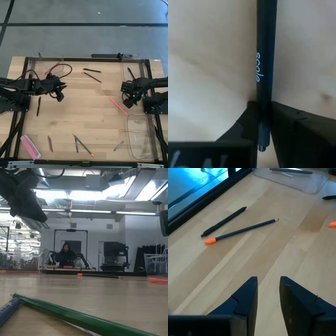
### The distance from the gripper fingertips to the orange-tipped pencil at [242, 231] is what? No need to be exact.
28 cm

